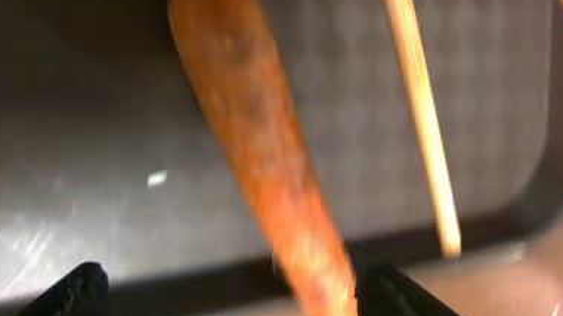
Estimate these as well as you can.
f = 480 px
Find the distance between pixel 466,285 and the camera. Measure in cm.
22.5
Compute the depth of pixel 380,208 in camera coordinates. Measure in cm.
19.4
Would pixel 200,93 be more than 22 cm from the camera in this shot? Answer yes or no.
No
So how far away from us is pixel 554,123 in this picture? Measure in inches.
8.8
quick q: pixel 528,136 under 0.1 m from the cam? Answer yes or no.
No
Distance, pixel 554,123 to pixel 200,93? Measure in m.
0.168
